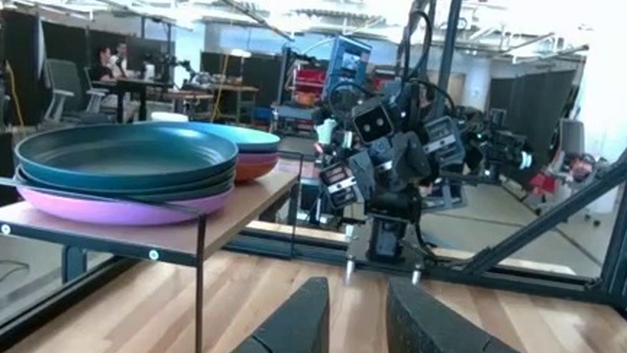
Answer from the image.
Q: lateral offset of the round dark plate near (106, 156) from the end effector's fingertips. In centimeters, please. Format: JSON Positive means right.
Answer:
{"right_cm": -22.5}
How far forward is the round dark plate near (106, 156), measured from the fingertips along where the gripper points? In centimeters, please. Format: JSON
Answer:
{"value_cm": 36.1}
